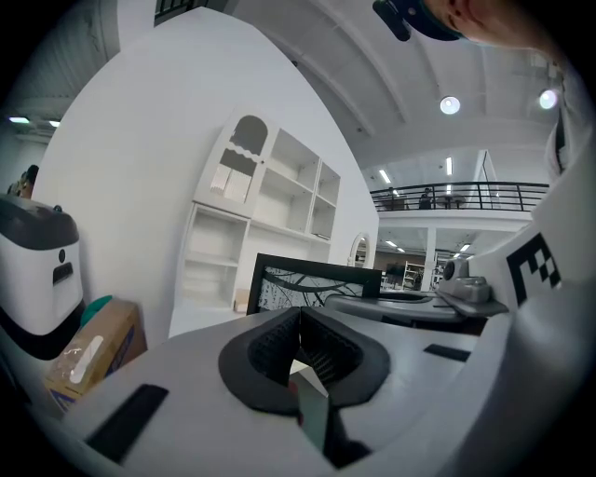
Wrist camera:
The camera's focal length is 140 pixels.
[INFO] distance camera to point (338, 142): 152.5 cm
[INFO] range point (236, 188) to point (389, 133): 307.7 cm
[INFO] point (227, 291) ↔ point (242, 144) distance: 81.5 cm
